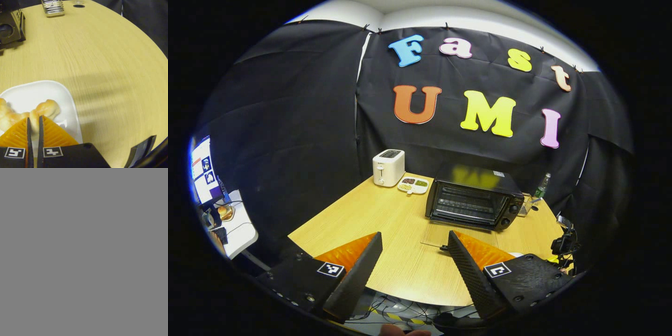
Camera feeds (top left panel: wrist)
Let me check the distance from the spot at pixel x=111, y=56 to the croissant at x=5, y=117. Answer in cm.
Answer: approx 22.9 centimetres
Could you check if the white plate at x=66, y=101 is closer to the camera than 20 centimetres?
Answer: yep
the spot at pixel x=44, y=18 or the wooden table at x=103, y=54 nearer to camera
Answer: The wooden table at x=103, y=54 is closer to the camera.
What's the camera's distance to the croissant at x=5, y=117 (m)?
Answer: Approximately 0.114 metres.
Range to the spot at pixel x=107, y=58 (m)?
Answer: Close to 0.217 metres.
